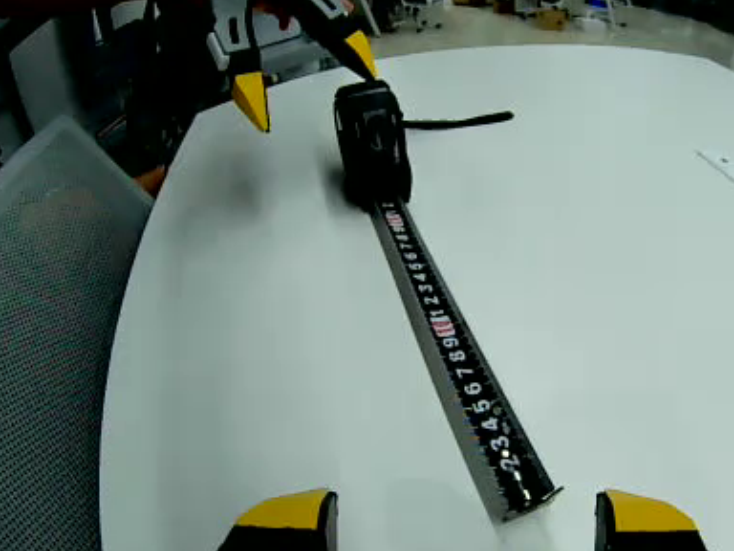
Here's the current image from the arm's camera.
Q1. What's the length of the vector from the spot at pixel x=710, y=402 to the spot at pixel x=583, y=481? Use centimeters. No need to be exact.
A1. 9 centimeters.

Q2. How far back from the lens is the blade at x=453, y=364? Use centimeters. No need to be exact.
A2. 19 centimeters.

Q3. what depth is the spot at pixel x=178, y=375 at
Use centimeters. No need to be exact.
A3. 23 centimeters.

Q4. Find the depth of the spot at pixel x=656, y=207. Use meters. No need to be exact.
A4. 0.26 meters.

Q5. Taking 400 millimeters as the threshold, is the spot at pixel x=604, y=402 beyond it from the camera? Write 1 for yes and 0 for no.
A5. 0

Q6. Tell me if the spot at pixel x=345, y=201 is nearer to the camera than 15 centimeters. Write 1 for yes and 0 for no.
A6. 0

